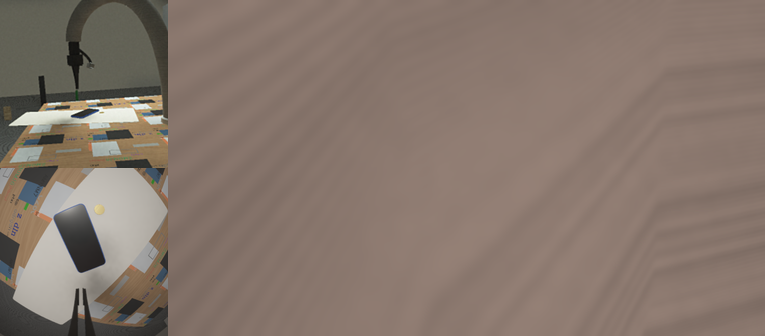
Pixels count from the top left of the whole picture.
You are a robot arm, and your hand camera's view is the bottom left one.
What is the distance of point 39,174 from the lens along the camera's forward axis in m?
0.16

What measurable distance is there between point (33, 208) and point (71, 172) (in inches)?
4.64

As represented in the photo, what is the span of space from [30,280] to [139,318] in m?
0.51

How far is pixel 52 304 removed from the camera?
11.13 inches

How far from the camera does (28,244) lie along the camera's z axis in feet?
0.71

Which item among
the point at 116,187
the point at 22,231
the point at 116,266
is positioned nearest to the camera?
the point at 116,187

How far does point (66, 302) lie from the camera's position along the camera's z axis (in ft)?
0.92

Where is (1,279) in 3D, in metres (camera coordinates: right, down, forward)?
(-0.283, 0.095, 0.248)

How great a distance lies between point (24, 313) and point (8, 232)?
1.63 m

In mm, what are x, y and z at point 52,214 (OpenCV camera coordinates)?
(-69, -84, 199)

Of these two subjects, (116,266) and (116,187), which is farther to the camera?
(116,266)

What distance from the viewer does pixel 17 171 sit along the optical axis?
152 millimetres

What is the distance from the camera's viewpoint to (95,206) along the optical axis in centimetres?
19.6

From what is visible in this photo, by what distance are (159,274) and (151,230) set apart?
0.547 ft

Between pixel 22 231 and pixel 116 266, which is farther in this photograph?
pixel 116 266

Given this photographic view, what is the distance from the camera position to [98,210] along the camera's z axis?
0.20 metres

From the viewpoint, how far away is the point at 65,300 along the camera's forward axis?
278mm
